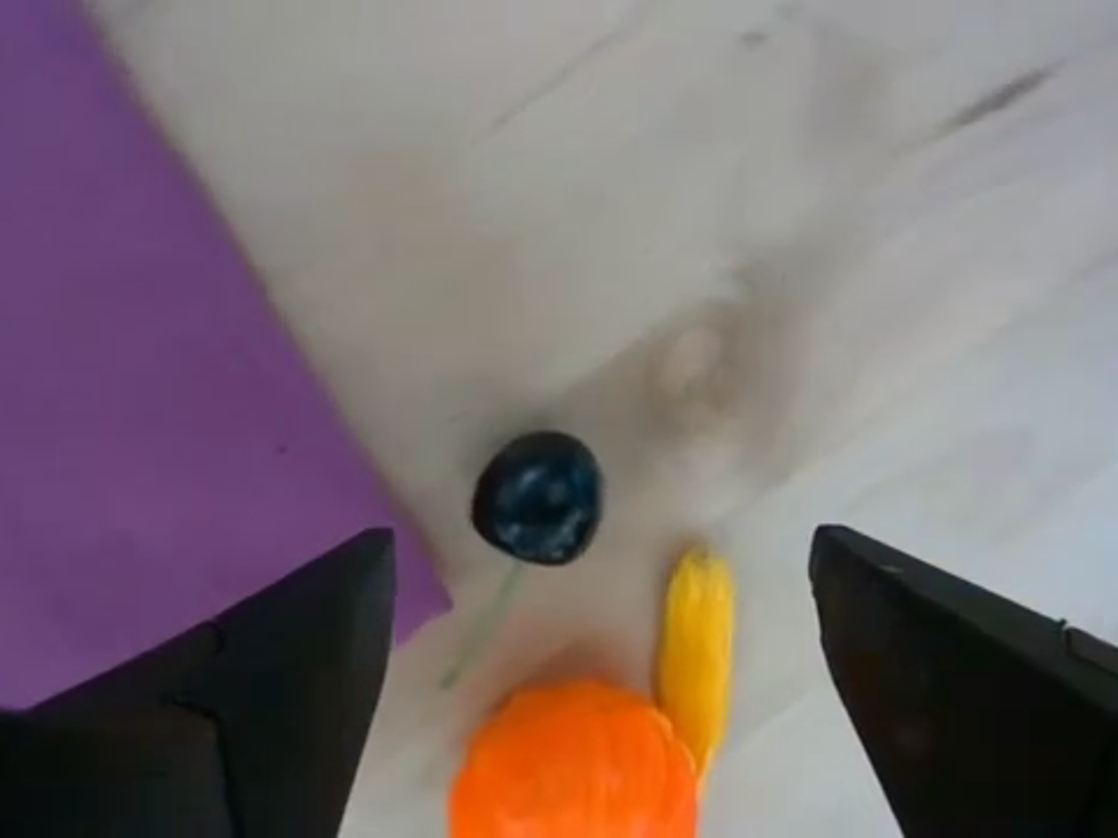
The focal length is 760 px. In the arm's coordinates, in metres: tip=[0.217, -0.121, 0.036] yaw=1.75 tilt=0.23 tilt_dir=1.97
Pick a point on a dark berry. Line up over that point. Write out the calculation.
Dark berry: pixel (539, 494)
Where the gripper would land: (530, 477)
Gap right in the image ≈ 0.001 m
Gap up in the image ≈ -0.003 m
Image right, in the arm's axes = (cos(yaw), sin(yaw)) = (cos(1.75), sin(1.75)) = (-0.178, 0.984)
Image up, in the arm's axes = (-sin(yaw), cos(yaw)) = (-0.984, -0.178)
Move = gap right × image right + gap up × image up = 0.001 × (-0.178, 0.984) + (-0.003) × (-0.984, -0.178) = (0.003, 0.002) m
New position = tip + move = (0.217, -0.121) + (0.003, 0.002) = (0.220, -0.119) m
Length of the move = √(0.003² + 0.002²) = 0.004 m
Lined up already (within 0.02 m)? 0.004 < 0.02, so yes
